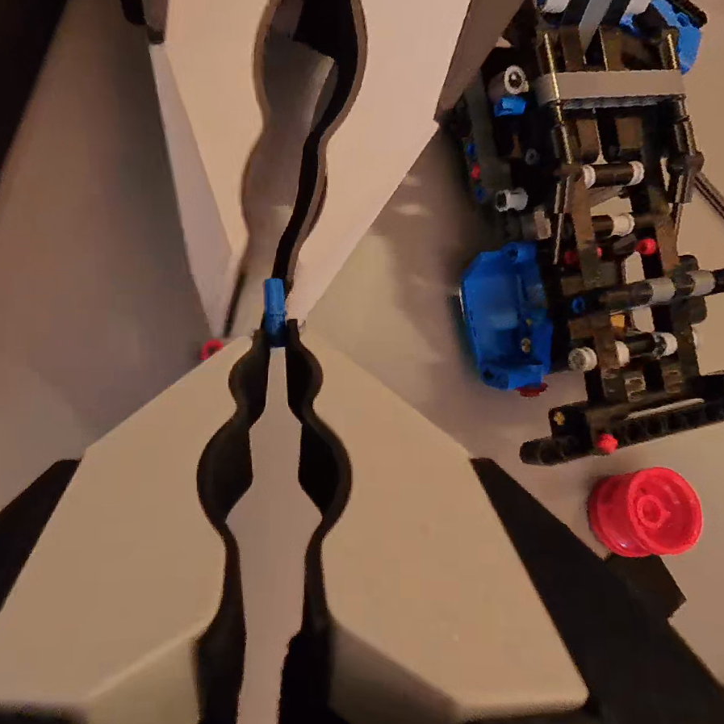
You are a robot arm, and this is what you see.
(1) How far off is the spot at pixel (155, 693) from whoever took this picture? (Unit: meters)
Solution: Along the camera's viewing axis, the spot at pixel (155, 693) is 0.063 m out.
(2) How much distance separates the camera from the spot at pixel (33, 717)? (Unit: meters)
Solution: The distance from the camera to the spot at pixel (33, 717) is 0.056 m.
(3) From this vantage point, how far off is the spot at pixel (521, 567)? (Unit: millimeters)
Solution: The depth of the spot at pixel (521, 567) is 80 mm.
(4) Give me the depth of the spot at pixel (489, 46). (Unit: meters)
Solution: The range from the camera to the spot at pixel (489, 46) is 0.150 m.
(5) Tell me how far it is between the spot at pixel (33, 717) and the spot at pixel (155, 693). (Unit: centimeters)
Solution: The spot at pixel (33, 717) and the spot at pixel (155, 693) are 1.2 cm apart.
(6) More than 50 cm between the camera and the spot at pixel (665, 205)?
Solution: No.
